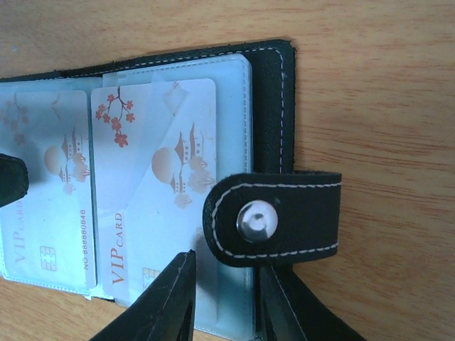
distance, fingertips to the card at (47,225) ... 87 millimetres
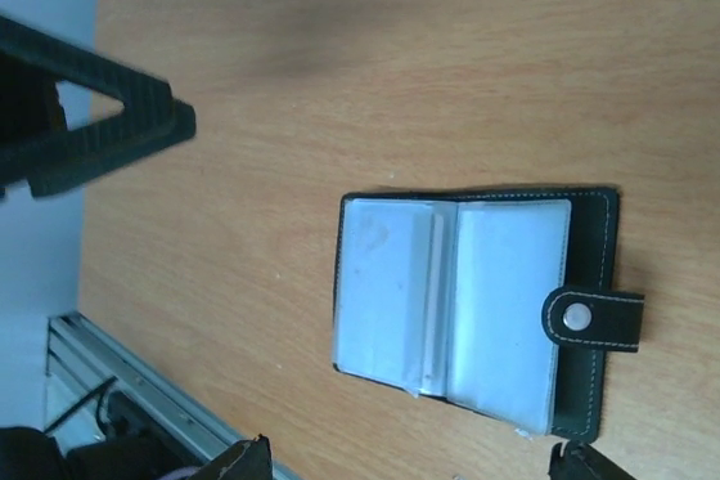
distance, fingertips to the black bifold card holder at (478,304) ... 140 millimetres
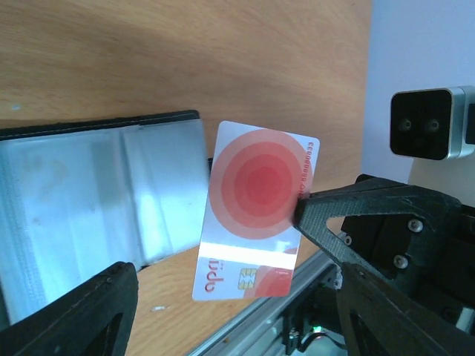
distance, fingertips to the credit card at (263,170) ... 56 millimetres
